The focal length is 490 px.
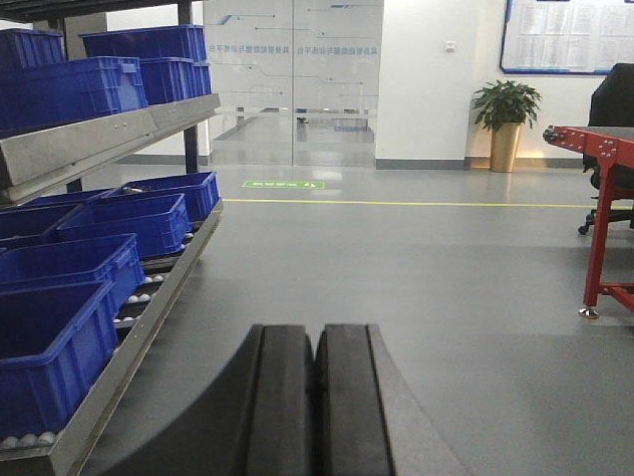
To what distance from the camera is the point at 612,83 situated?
319.4 centimetres

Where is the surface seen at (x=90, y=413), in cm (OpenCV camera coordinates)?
(-44.8, 34.7, 99.1)

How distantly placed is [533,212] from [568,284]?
52.63 inches

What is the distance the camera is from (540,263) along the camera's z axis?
2715mm

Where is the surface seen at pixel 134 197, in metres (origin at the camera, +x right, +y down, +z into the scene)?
(-0.800, -0.179, 2.154)

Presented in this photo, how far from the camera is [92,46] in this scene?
198.3 centimetres

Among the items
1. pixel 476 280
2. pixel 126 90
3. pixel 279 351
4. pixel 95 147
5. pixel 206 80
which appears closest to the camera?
pixel 279 351

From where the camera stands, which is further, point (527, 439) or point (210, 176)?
point (210, 176)

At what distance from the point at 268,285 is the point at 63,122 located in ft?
4.357

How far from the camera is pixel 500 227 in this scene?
332.4cm

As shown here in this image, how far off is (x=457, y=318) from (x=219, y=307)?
1.019m

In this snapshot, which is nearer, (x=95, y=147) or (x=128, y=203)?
(x=95, y=147)

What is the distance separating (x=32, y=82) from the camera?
126.2cm

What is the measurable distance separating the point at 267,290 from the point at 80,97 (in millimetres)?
1295

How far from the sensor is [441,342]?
1.929 metres

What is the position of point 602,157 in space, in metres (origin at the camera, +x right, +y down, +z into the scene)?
(1.166, -0.332, 2.036)

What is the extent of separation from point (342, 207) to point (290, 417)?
368.6cm

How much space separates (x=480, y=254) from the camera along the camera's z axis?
2840 mm

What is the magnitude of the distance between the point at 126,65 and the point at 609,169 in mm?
1828

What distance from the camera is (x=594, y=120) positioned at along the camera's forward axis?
3.275m

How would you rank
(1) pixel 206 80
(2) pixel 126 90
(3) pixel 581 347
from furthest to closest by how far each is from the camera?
1. (1) pixel 206 80
2. (3) pixel 581 347
3. (2) pixel 126 90

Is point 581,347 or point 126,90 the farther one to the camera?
point 581,347

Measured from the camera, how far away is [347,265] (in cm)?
264.3
